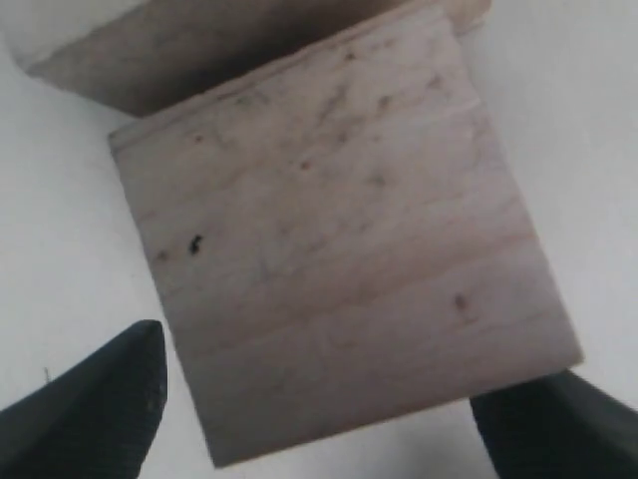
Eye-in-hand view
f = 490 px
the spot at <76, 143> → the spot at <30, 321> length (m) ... 0.06
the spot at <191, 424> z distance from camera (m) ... 0.15
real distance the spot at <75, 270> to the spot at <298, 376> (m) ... 0.10
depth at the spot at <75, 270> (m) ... 0.15
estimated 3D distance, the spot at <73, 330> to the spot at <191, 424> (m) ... 0.05
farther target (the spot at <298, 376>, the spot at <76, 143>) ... spot at <76, 143>
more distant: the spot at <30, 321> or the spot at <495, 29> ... spot at <30, 321>
